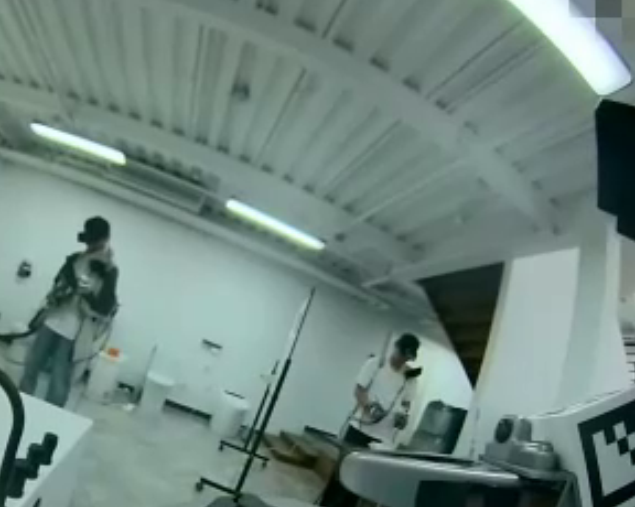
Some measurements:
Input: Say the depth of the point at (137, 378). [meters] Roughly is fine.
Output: It's about 3.9m away.
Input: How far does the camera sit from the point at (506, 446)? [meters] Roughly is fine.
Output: Close to 0.2m.
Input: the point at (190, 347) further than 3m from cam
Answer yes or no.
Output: yes
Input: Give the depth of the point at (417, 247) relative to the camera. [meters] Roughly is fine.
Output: It's roughly 4.2m from the lens.
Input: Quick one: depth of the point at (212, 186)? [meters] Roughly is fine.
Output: Looks like 4.2m.
